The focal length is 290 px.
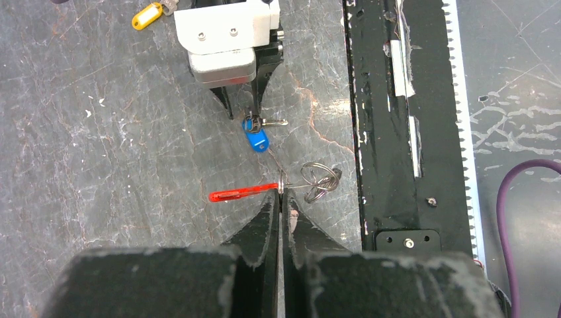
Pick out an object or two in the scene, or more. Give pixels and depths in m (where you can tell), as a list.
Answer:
- yellow-capped key (147, 14): 0.378 m
- keyring (241, 193)

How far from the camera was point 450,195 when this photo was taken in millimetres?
318

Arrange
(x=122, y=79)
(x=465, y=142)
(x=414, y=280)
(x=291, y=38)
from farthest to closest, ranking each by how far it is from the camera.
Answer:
(x=122, y=79), (x=291, y=38), (x=465, y=142), (x=414, y=280)

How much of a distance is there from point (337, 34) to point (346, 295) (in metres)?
0.368

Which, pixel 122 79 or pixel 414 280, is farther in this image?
pixel 122 79

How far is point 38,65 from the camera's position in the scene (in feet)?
1.316

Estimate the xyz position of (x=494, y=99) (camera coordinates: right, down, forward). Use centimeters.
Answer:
(23.8, -6.9, 32.1)

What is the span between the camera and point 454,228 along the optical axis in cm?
31.4

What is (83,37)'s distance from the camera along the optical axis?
15.58 inches

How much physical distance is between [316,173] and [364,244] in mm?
98

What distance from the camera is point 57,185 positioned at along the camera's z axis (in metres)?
0.382

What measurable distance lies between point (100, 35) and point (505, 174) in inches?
21.31

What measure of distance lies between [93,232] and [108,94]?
7.27 inches

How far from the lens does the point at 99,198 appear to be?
37.3 centimetres

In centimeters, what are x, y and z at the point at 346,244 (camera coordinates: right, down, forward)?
(7.2, 9.7, 33.1)

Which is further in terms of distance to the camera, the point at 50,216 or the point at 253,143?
the point at 50,216

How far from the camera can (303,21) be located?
1.178 ft

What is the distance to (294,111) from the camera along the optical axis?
351 millimetres
